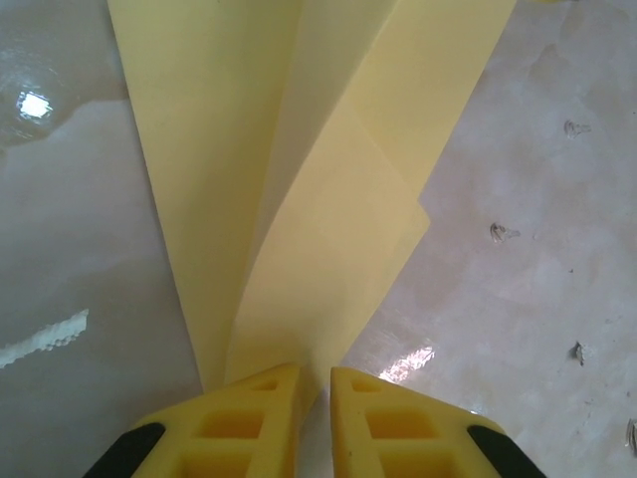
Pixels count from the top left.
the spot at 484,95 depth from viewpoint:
124mm
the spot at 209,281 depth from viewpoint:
89mm
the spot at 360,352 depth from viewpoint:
103mm
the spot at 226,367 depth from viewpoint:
87mm
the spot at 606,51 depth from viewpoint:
148mm
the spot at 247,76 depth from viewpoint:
95mm
